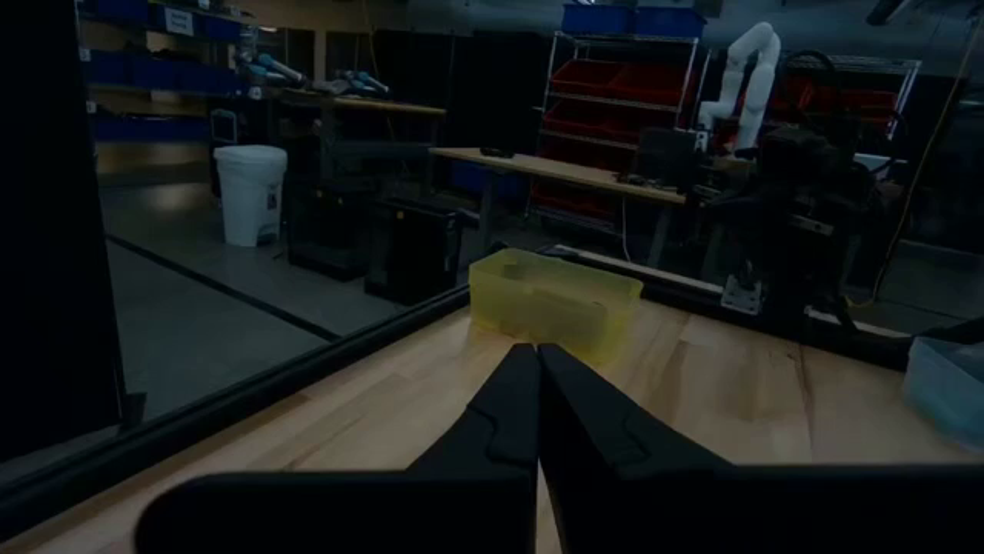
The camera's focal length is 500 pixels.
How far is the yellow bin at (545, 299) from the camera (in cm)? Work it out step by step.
Actual span ~ 18.0 cm
Edge pixels: (469, 282), (628, 324)
Span in the image = sqrt((628 - 469)**2 + (324 - 282)**2) = 164 px
Distance from the camera = focal length * actual span / span in the image = 500 * 18.0 / 164 = 54.9 cm
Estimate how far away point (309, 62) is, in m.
4.386
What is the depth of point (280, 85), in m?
3.608
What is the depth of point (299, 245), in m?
3.051
